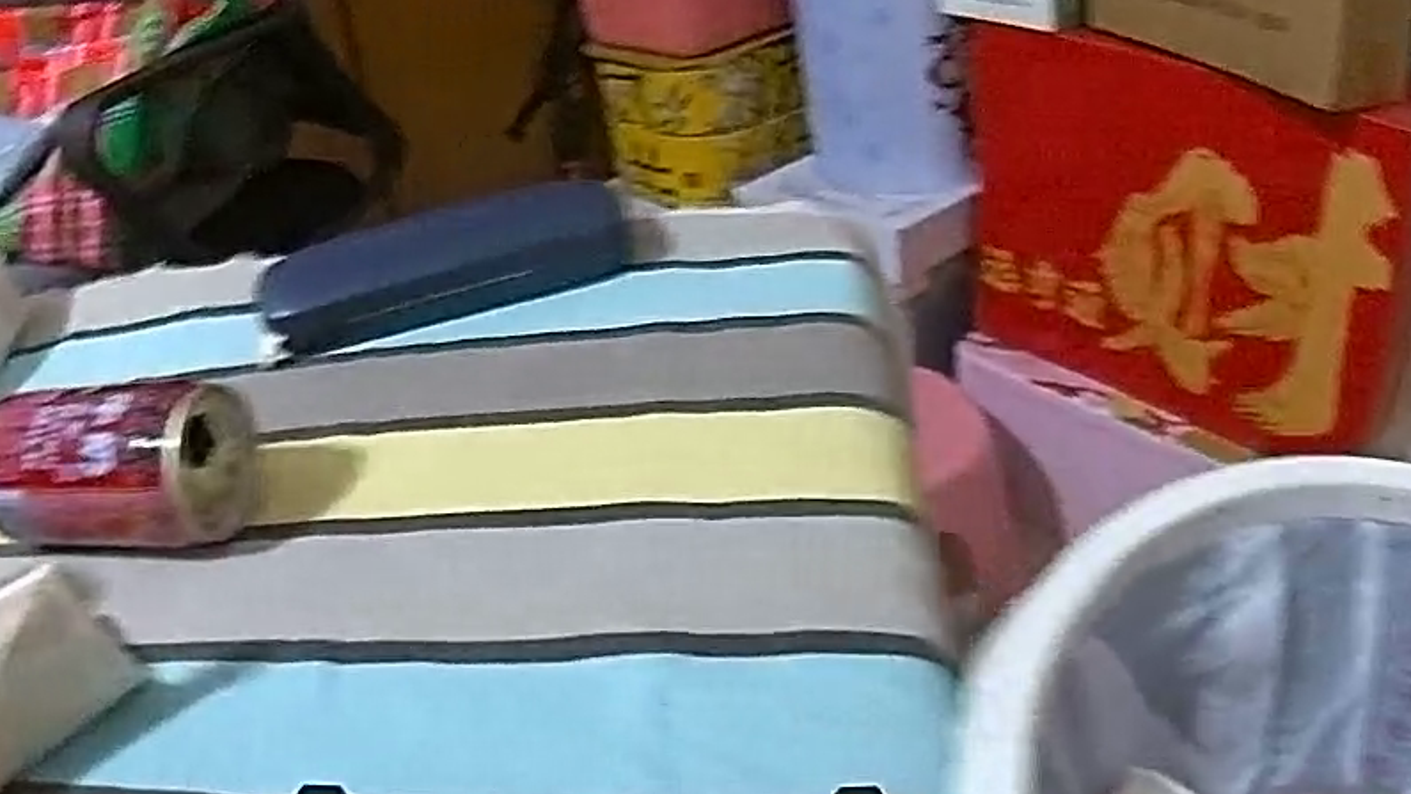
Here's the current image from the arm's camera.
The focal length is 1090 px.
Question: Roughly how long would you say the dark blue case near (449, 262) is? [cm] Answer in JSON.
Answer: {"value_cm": 14.3}

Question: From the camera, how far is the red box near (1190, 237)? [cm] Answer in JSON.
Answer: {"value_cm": 73.7}

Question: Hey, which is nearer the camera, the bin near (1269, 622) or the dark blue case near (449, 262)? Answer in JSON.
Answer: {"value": "bin"}

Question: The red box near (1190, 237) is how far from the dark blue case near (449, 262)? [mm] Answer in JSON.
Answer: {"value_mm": 643}

